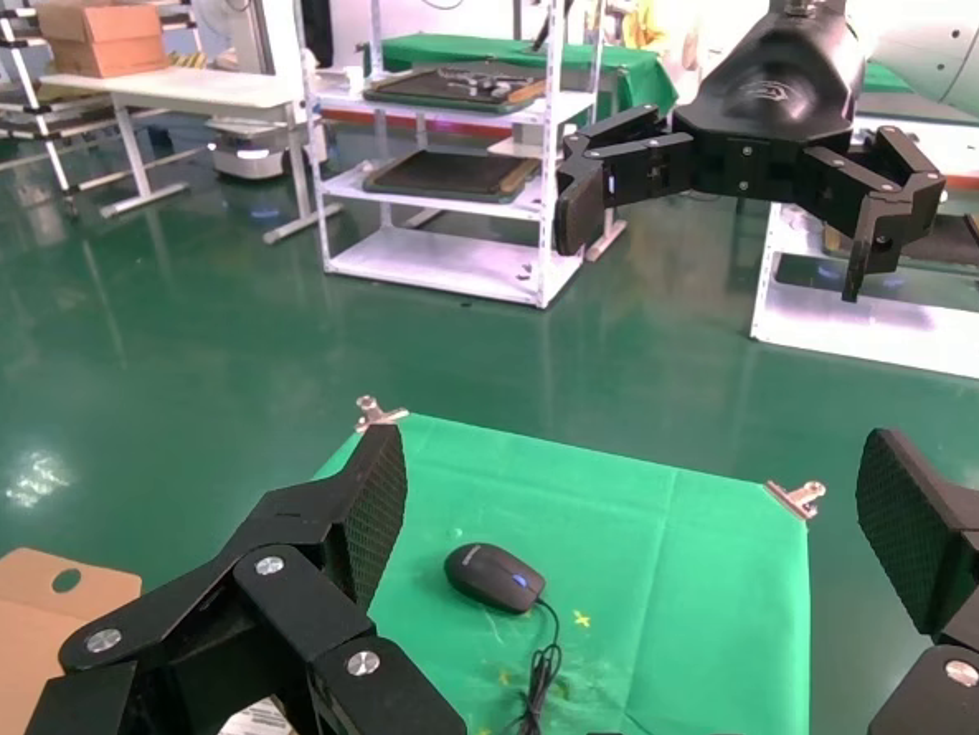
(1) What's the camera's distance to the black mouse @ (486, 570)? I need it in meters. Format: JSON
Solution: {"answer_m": 0.718}
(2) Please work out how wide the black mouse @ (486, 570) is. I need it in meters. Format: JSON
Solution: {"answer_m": 0.057}
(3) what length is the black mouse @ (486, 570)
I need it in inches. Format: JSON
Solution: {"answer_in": 3.9}
